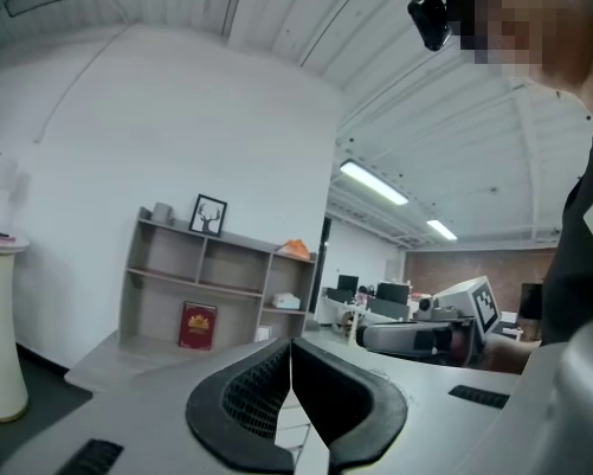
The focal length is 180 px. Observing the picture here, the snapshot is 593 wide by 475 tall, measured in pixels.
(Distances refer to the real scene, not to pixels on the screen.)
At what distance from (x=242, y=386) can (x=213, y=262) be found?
0.877 m

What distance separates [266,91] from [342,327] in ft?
13.520

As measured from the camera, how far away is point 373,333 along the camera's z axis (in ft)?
0.568

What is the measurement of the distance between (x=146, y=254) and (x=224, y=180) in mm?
544

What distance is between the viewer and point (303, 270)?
1035 mm

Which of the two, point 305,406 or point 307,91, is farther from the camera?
point 307,91

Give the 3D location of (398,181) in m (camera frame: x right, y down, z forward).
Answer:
(1.673, -0.933, 2.716)

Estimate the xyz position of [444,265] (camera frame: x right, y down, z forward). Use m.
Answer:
(3.922, 0.682, 3.979)

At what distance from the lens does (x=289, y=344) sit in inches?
3.94

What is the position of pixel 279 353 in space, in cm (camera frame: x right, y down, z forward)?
(-0.9, 6.8, 9.2)

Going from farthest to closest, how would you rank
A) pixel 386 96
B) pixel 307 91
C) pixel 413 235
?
1. pixel 413 235
2. pixel 386 96
3. pixel 307 91

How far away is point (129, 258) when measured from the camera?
0.569 metres

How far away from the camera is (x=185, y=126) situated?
0.827m

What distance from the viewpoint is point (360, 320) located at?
118.98 inches

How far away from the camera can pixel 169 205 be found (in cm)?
76.5

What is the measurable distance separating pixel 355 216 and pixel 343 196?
1142mm

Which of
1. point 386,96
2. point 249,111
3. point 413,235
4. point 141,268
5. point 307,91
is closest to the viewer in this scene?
point 141,268

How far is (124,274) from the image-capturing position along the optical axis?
54.4 centimetres

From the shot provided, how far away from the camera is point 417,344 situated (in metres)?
0.148

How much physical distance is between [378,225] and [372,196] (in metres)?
1.430

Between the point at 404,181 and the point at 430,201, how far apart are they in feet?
2.810

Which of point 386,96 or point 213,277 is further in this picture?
point 386,96

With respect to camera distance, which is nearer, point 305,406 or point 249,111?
point 305,406
